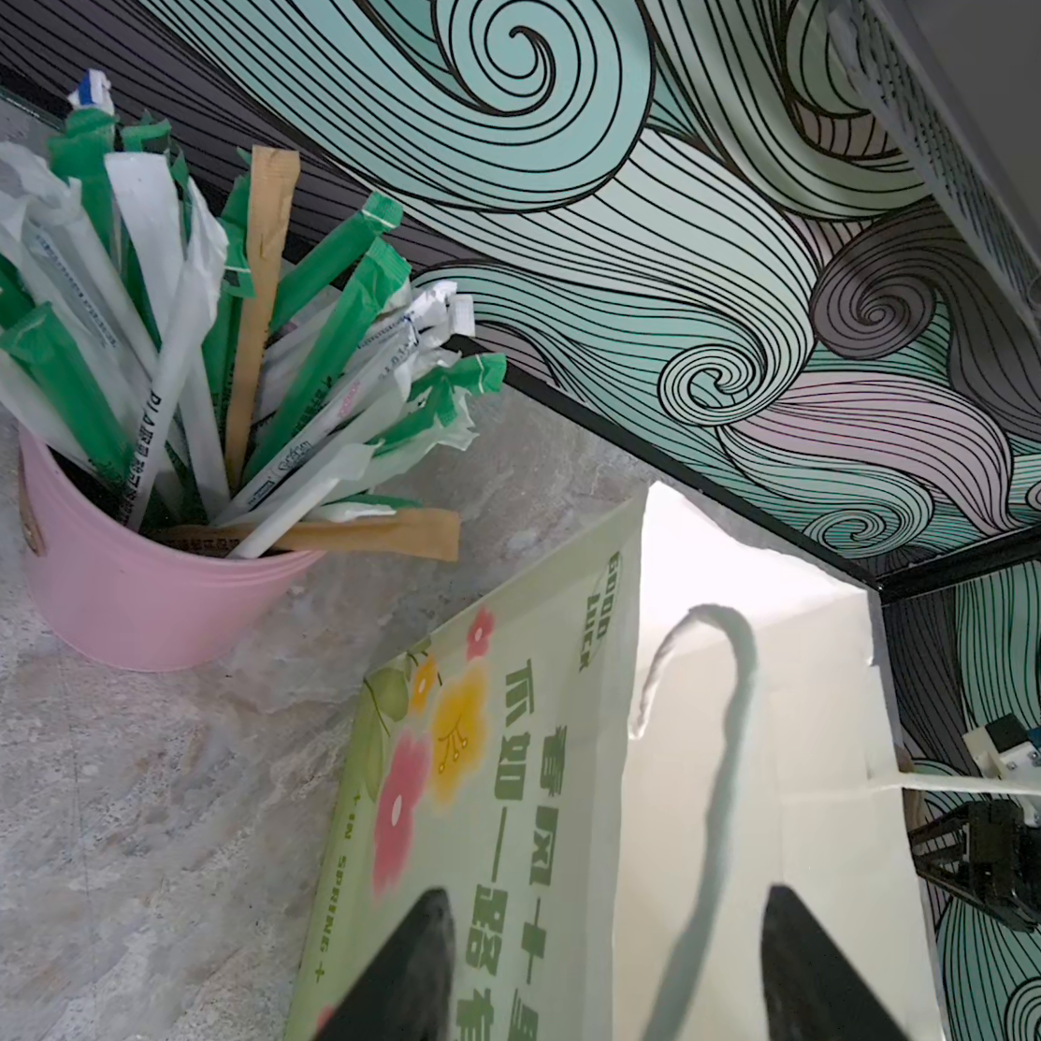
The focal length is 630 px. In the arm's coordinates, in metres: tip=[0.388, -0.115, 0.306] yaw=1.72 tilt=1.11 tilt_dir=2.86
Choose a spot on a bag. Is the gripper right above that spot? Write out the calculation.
Bag: at (505, 802)
Going straight down, the gripper lands at: (209, 901)
Gap right in the image ≈ 0.041 m
Gap up in the image ≈ 0.026 m
Image right, in the arm's axes = (cos(yaw), sin(yaw)) = (cos(1.72), sin(1.72)) = (-0.149, 0.989)
Image up, in the arm's axes = (-sin(yaw), cos(yaw)) = (-0.989, -0.149)
Move = gap right · image right + gap up · image up = 0.041 · (-0.149, 0.989) + 0.026 · (-0.989, -0.149) = (-0.032, 0.037) m
New position = tip + move = (0.388, -0.115) + (-0.032, 0.037) = (0.356, -0.078) m
Length of the move = √((-0.032)² + 0.037²) = 0.049 m
Lined up (within 0.02 m)? 0.049 ≥ 0.02, so no
